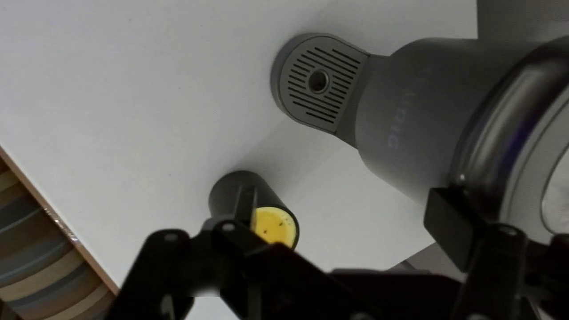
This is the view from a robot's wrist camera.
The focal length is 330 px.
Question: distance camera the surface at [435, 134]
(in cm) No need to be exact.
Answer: 20 cm

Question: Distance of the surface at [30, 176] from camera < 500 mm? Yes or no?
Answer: yes

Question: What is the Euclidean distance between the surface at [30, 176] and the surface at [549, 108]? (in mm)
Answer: 451 mm

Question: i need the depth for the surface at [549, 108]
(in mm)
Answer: 154 mm

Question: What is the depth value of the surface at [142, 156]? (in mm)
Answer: 390 mm

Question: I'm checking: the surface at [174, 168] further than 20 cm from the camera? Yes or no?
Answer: yes

